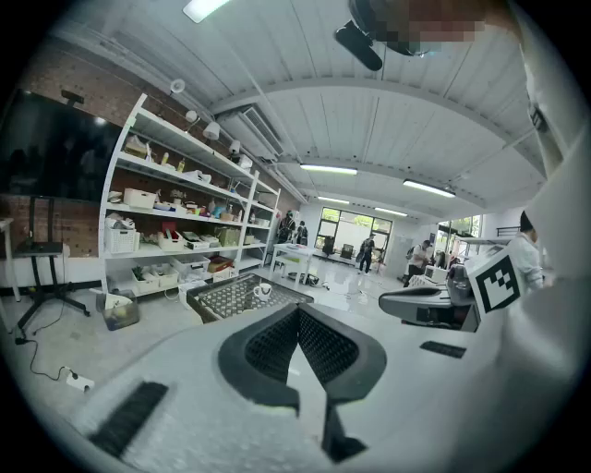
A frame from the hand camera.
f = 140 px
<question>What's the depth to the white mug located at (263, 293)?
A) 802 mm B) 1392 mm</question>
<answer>A</answer>
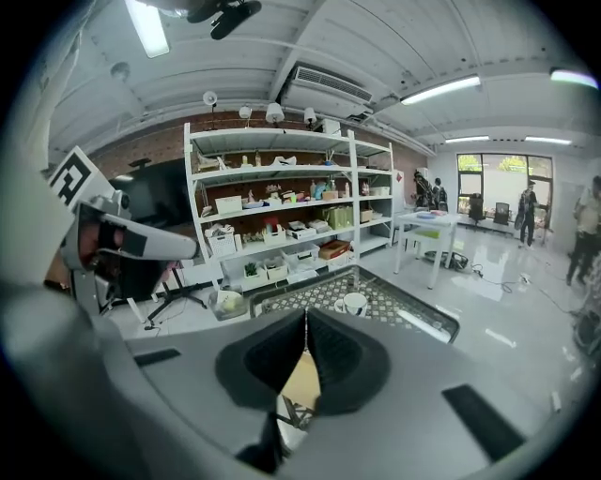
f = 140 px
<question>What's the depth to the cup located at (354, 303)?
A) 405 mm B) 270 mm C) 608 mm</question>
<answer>A</answer>
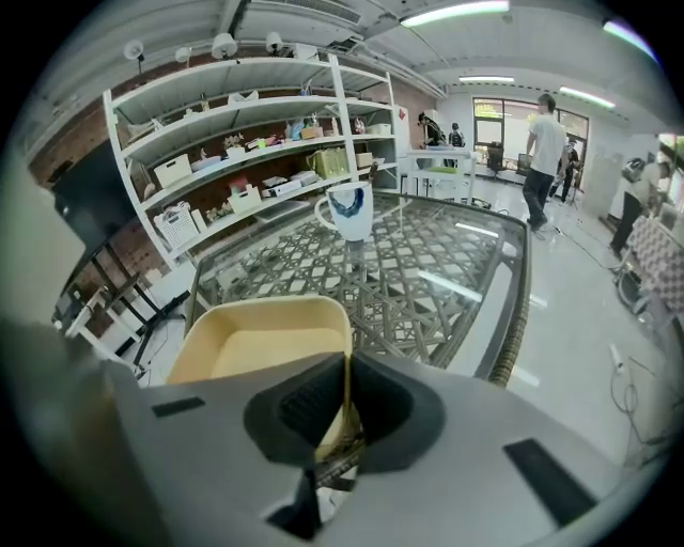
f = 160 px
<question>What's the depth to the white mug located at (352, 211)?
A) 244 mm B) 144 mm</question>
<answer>A</answer>
